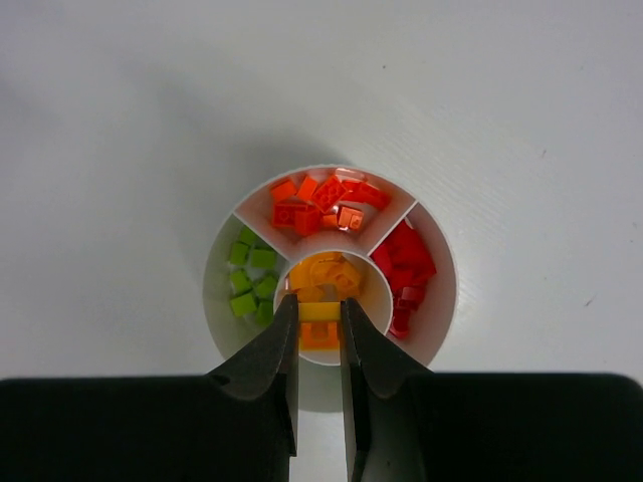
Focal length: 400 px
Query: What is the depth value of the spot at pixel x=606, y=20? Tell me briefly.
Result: 30.1 centimetres from the camera.
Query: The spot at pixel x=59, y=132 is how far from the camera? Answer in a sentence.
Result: The depth is 29.4 centimetres.
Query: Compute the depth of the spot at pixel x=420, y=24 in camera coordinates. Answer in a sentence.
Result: The camera is 29.6 centimetres from the spot at pixel x=420, y=24.
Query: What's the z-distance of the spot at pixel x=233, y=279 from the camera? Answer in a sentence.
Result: It's about 28.5 centimetres away.
